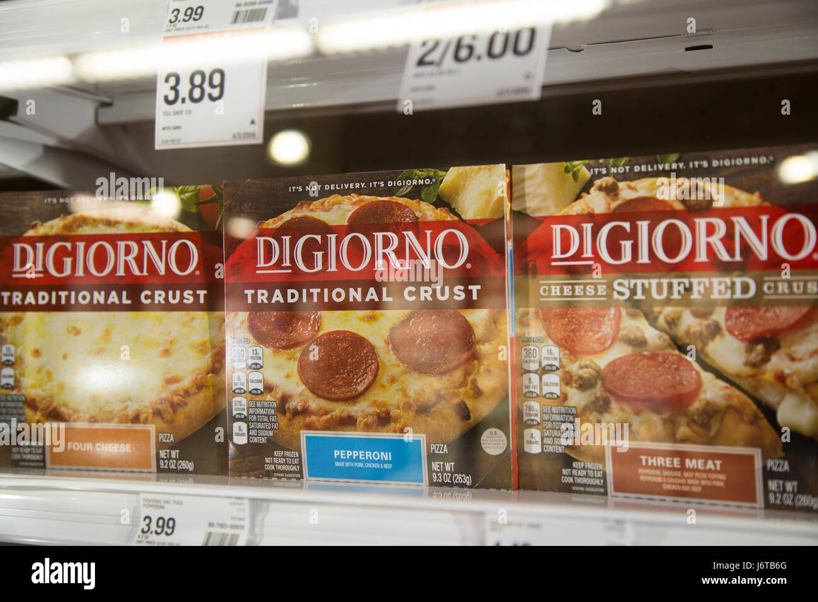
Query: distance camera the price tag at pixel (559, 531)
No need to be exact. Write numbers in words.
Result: Thirty-five centimetres
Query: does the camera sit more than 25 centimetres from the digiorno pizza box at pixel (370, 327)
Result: Yes
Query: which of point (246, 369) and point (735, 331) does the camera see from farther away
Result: Point (246, 369)
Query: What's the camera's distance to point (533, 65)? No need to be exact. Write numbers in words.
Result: Thirty-eight centimetres
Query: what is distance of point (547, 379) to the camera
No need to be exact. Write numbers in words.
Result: Thirty-nine centimetres
